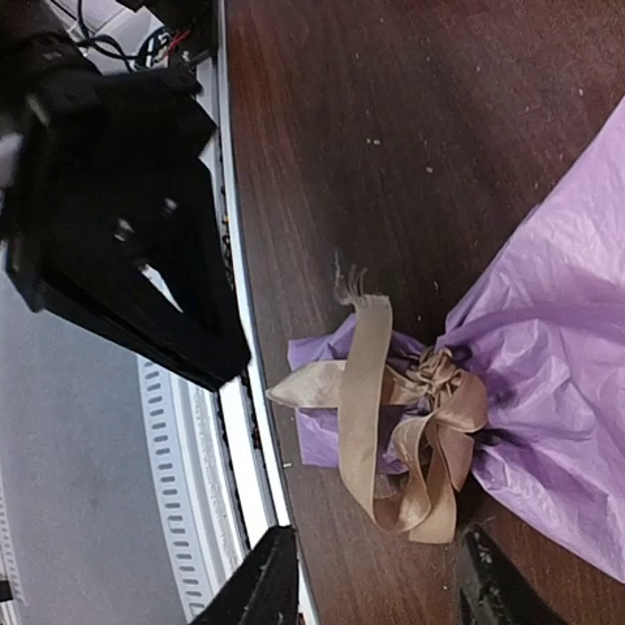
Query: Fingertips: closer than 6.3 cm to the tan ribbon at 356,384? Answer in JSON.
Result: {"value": false}
